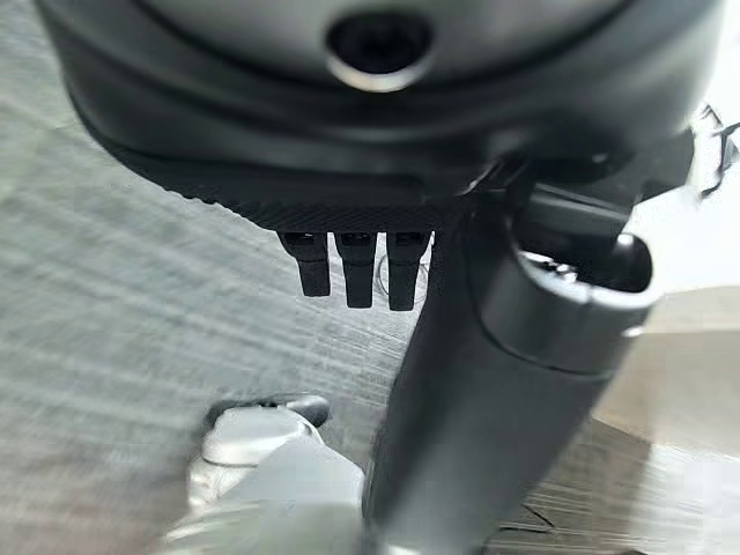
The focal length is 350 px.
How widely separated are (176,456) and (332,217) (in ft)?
1.975

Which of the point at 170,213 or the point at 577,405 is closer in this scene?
the point at 577,405

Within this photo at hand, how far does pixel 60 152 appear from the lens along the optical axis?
485 mm

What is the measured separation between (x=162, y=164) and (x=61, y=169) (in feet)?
2.033

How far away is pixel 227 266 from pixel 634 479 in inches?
54.90

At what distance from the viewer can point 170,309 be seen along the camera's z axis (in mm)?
538

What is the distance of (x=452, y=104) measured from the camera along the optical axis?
47 millimetres

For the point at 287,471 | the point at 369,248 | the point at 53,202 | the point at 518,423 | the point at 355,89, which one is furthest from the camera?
the point at 53,202

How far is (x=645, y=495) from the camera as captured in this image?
117.7 cm

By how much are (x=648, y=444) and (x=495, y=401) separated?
5.000 ft

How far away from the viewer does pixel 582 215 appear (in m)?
0.056

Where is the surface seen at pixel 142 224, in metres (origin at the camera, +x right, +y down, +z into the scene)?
(-0.370, -0.100, 0.528)

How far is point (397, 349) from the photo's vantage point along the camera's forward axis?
74.5 cm

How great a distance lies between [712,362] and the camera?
17.12 inches

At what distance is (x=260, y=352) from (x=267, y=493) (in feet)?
1.385

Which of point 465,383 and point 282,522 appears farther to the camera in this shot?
point 282,522

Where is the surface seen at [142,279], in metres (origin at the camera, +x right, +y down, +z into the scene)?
(-0.367, -0.017, 0.523)

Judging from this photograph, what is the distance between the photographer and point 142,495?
0.502 meters

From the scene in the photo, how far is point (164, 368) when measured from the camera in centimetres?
52.9

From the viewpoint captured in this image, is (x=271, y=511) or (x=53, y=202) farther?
(x=53, y=202)

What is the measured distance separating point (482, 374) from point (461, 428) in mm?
14

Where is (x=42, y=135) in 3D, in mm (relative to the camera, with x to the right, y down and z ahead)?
(-481, -216, 476)

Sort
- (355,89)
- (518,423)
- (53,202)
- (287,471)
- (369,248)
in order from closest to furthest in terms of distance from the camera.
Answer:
(355,89) < (518,423) < (369,248) < (287,471) < (53,202)
